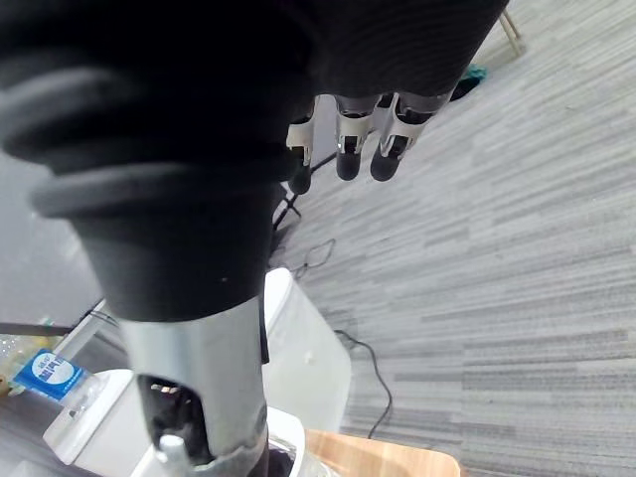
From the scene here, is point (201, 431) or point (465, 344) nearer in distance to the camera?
point (201, 431)

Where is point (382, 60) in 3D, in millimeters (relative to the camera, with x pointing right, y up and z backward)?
(17, 44, -69)

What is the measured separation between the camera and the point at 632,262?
0.66 meters

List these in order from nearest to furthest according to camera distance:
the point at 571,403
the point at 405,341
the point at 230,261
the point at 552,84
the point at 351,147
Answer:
the point at 230,261
the point at 351,147
the point at 571,403
the point at 405,341
the point at 552,84

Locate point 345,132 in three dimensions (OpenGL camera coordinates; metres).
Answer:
(0.017, 0.056, -0.145)

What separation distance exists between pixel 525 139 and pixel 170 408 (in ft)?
4.86

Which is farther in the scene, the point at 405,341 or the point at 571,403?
the point at 405,341

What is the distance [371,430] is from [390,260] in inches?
24.20

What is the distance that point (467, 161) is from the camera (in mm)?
1331

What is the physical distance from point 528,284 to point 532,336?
14.7 cm

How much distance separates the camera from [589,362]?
0.60 meters

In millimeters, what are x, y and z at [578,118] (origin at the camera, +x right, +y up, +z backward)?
(964, 466, -1054)

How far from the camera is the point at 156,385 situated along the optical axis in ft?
0.21

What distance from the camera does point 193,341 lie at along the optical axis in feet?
0.20

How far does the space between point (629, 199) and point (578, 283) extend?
285 mm

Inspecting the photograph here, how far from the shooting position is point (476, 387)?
2.310 feet

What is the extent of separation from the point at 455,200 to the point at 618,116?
0.54 meters

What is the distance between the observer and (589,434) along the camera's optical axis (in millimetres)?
526

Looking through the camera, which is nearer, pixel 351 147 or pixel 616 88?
pixel 351 147

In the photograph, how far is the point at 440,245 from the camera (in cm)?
106.3

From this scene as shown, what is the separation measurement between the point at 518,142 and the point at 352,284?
867 mm

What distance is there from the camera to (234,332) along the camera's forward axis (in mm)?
66

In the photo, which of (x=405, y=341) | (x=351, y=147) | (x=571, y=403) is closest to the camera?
(x=351, y=147)
